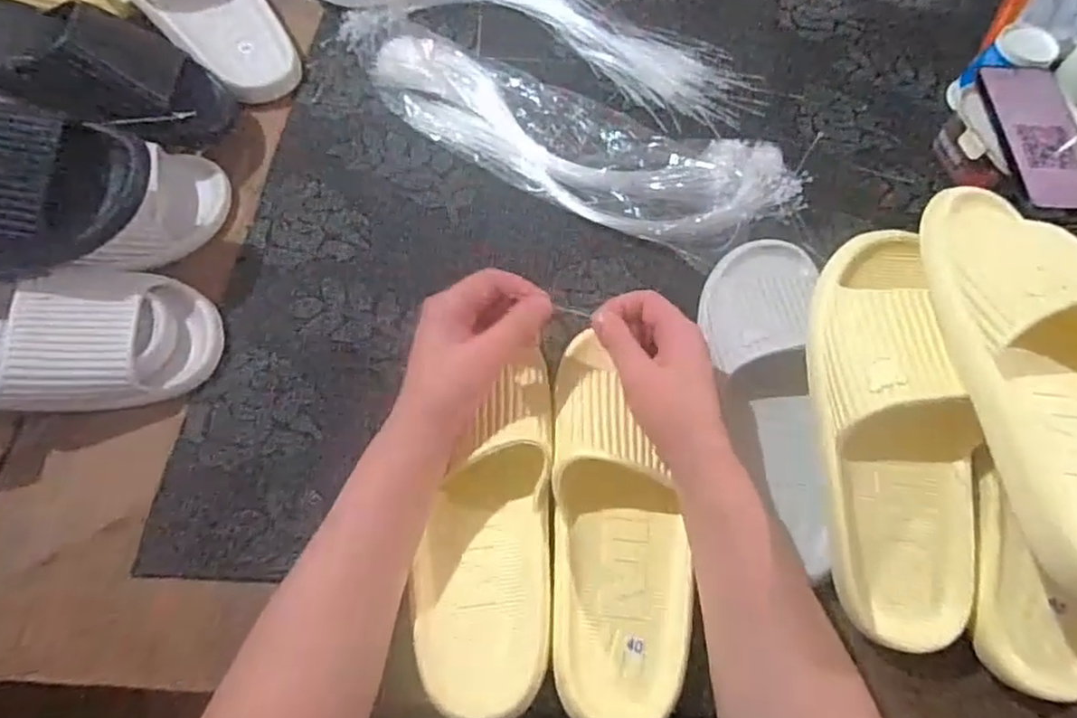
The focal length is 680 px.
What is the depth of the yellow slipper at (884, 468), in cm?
43.1
